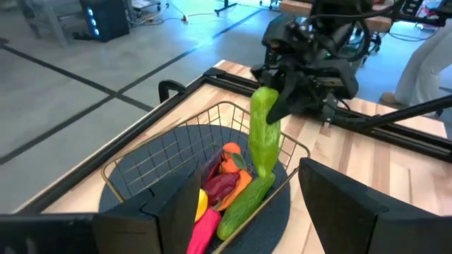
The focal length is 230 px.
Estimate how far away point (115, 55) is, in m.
2.853
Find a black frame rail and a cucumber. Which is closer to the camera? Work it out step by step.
Black frame rail: pixel (376, 126), depth ≈ 61.6 cm
Cucumber: pixel (264, 131), depth ≈ 33.2 cm
Comparison: 33.2 < 61.6
Closer to the camera: cucumber
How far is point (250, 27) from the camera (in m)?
3.892
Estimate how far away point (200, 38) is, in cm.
339.9
